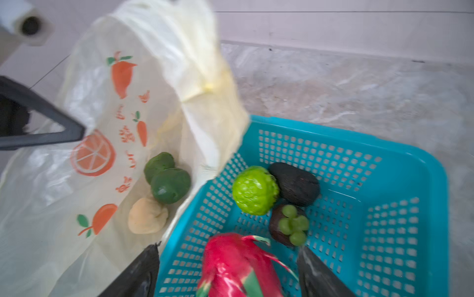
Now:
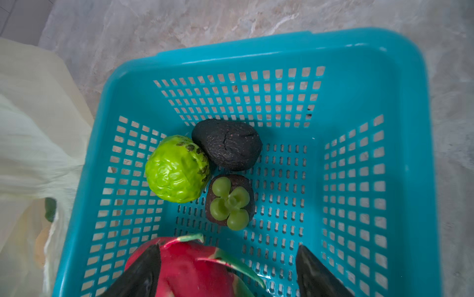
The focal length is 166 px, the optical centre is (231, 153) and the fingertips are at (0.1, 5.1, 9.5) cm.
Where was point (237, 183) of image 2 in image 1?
[300, 213]
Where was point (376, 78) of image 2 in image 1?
[416, 176]
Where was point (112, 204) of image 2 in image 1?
[210, 197]
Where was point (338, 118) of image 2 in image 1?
[383, 191]
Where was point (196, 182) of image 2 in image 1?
[269, 202]
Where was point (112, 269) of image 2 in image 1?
[195, 242]
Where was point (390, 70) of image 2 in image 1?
[427, 175]
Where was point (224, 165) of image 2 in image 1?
[290, 197]
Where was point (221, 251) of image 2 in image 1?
[278, 258]
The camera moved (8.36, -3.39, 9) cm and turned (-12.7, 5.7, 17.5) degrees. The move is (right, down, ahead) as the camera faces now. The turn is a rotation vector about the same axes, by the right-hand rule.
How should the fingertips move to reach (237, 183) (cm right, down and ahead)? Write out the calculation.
Same point in image 1: (300, 213)
Lens distortion: small
With the camera's turn undone = (300, 213) rotated by (12.7, -5.7, -17.5) degrees = (287, 154)
Shift in x = 287 - 237 = 50 px
Pixels from centre = 287 - 231 = 56 px
Depth = (focal length * move right - pixels from centre * move ahead) / shift = (166 * 8.36 - 56 * 9) / 50 = (1387.76 - 504) / 50 = 883.76 / 50 = 17.7 cm
Right of the camera ~ 0.6 cm
Down from the camera ~ 3.0 cm
Offset = (right, down, depth) - fingertips = (0.6, 3.0, 17.7) - (0.1, 5.1, 9.5) = (0.5, -2.1, 8.2) cm
Between the fingers? no
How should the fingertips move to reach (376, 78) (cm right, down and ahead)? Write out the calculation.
Same point in image 1: (416, 176)
Lens distortion: small, but non-square pixels can throw off triangulation
Estimated depth ~ 11.8 cm
Right of the camera ~ 10.3 cm
Down from the camera ~ -4.9 cm
Offset = (right, down, depth) - fingertips = (10.3, -4.9, 11.8) - (0.1, 5.1, 9.5) = (10.2, -10.0, 2.3) cm
Between the fingers? no
